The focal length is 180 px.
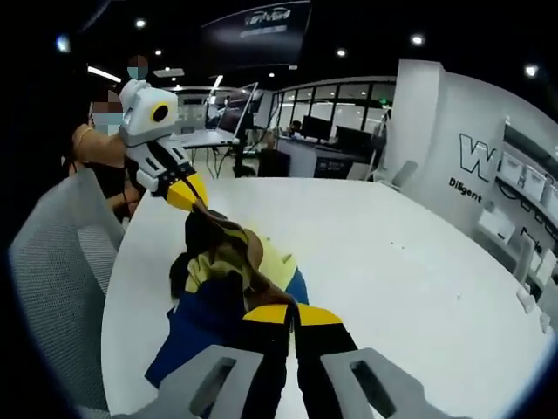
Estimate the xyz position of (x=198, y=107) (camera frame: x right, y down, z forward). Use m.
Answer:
(-2.921, -3.557, 4.610)

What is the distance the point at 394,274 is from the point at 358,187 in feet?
1.936

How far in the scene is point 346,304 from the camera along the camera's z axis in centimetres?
23.6

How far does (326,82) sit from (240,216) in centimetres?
479.0

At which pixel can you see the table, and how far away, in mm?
(391, 262), 342 mm

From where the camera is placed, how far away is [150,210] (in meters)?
0.361

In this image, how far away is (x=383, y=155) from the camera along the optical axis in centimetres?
215.5

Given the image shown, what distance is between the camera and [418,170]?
1918mm

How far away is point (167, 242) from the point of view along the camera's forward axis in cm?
28.4

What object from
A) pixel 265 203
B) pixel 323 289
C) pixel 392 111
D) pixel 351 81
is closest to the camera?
pixel 323 289

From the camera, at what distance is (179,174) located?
190 millimetres

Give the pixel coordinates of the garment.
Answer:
(227,262)

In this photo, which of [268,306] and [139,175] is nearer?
[268,306]

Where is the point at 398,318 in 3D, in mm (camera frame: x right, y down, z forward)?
(169, 154, 216)

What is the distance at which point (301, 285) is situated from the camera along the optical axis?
0.701 ft

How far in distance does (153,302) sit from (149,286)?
0.030m

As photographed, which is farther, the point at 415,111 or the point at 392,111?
the point at 392,111

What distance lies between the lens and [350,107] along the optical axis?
11.003 ft

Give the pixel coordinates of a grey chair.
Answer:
[57, 279]

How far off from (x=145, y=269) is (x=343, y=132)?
380.2 cm
